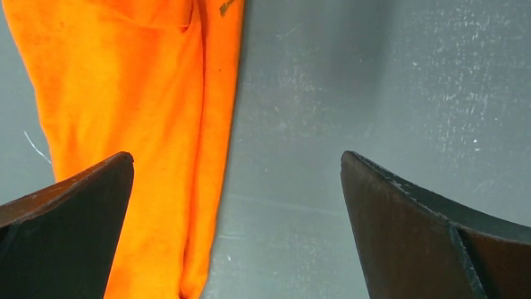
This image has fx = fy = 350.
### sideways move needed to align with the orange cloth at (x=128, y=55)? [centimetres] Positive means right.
-6.7

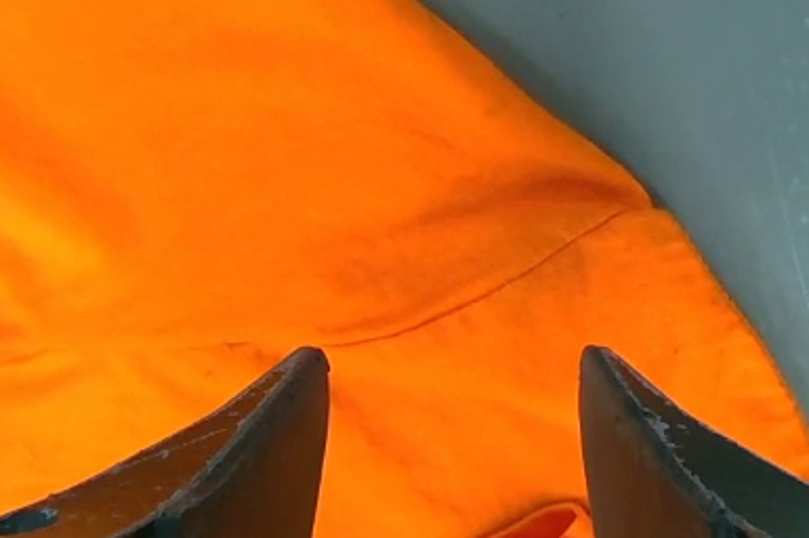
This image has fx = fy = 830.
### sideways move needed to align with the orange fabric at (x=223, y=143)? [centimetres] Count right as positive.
-5.7

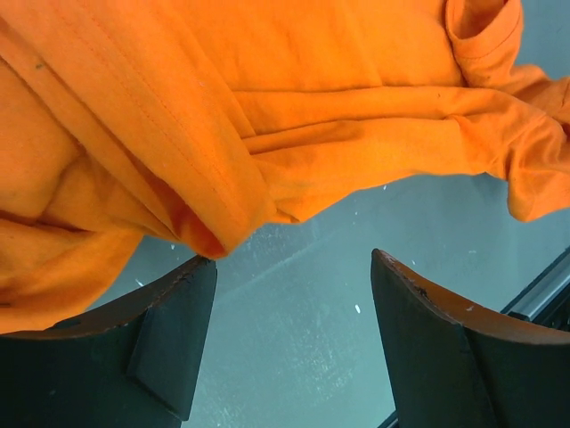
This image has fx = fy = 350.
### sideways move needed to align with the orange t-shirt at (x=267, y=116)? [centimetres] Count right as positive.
-1.3

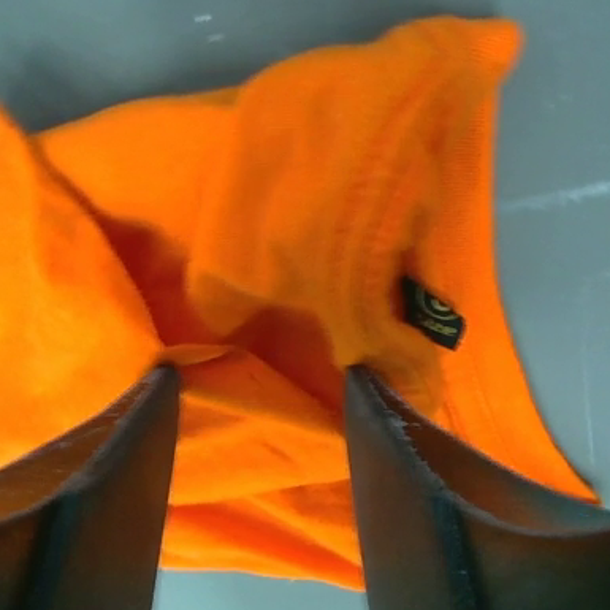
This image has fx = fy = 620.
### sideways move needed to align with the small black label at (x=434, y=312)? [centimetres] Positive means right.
+4.4

